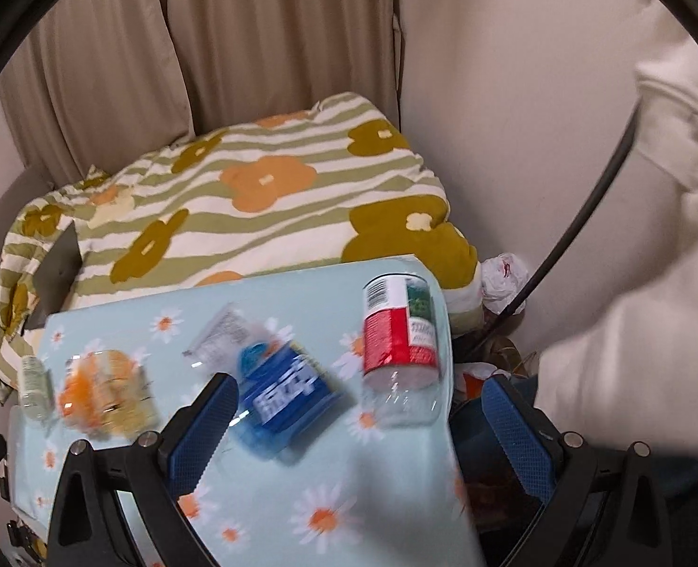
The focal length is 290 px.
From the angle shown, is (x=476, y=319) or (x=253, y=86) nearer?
(x=476, y=319)

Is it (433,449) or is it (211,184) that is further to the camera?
(211,184)

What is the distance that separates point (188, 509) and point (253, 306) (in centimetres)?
23.7

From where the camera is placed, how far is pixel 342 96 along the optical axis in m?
1.085

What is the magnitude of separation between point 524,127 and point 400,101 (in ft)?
2.890

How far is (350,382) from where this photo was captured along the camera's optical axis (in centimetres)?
25.9

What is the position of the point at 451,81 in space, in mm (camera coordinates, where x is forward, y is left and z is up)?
(710, -314, 642)

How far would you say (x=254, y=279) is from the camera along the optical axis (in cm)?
34.4

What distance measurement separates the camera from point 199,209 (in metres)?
0.692

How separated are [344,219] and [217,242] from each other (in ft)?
1.059

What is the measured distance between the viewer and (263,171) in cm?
82.5

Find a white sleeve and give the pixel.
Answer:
[640, 304]

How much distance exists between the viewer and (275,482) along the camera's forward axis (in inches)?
8.00

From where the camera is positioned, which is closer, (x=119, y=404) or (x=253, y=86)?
(x=119, y=404)

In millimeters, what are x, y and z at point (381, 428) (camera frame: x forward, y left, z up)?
(231, -28, -127)

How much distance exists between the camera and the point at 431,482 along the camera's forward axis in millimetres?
191

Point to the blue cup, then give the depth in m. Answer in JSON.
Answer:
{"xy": [284, 398], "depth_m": 0.196}

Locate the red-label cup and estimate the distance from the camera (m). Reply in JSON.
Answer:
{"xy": [400, 346], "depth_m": 0.214}

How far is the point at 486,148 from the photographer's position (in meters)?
0.659

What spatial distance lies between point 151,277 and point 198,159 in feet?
1.972
